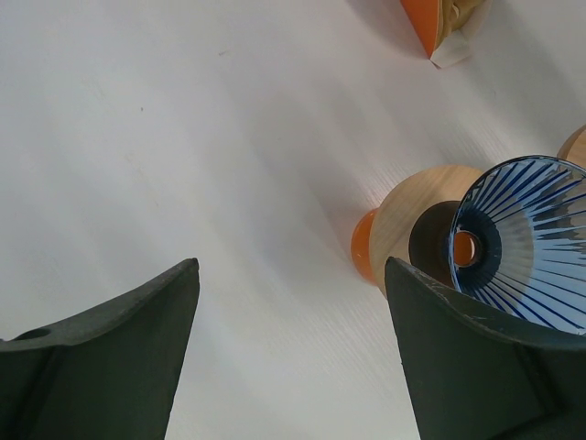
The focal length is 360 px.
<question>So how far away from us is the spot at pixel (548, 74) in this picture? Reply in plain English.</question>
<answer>Looks like 42.3 cm.</answer>
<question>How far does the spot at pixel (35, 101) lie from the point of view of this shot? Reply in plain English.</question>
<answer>Around 37.3 cm.</answer>
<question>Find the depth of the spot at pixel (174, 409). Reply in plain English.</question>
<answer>Approximately 36.7 cm.</answer>
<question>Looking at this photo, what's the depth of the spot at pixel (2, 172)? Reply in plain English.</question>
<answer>Roughly 36.6 cm from the viewpoint.</answer>
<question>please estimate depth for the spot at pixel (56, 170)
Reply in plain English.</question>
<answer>37.1 cm or so.</answer>
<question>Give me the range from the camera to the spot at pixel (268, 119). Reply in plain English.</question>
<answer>I'd estimate 39.3 cm.</answer>
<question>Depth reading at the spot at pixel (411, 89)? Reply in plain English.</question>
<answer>Around 40.8 cm.</answer>
